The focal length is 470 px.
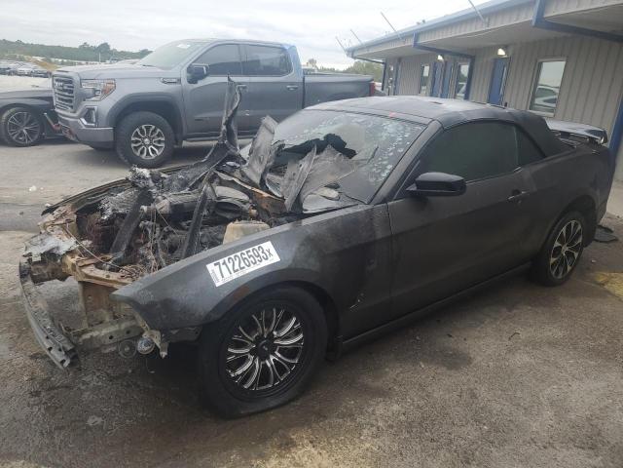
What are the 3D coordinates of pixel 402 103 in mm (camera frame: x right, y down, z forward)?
(683, -975, 3541)

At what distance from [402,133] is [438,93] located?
44.6 feet

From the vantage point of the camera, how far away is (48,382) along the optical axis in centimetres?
280

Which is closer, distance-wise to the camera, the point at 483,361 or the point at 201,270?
the point at 201,270

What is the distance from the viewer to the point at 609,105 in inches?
324

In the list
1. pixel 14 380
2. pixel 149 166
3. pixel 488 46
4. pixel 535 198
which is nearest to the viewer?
pixel 14 380

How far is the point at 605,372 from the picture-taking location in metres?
3.08

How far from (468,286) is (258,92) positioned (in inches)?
254

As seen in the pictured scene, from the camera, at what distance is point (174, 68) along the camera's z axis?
8.06 m

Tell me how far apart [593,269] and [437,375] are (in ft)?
8.93

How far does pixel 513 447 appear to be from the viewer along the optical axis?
244 cm

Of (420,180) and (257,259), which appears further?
(420,180)

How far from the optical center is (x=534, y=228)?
3.71 m

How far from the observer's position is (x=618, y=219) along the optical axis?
6.23 metres

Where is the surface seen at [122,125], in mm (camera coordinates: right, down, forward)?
(-3138, -1799, 7824)

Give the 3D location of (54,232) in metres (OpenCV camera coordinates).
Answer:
(-1.62, -0.01, 2.97)

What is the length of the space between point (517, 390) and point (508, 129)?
6.28ft

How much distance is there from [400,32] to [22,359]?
1425cm

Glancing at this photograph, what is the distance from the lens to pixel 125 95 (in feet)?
25.2

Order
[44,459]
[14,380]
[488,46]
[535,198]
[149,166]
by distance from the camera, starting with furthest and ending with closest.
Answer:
1. [488,46]
2. [149,166]
3. [535,198]
4. [14,380]
5. [44,459]

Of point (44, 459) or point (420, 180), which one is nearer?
point (44, 459)

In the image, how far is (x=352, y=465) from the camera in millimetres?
2275

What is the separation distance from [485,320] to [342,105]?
2.05 m
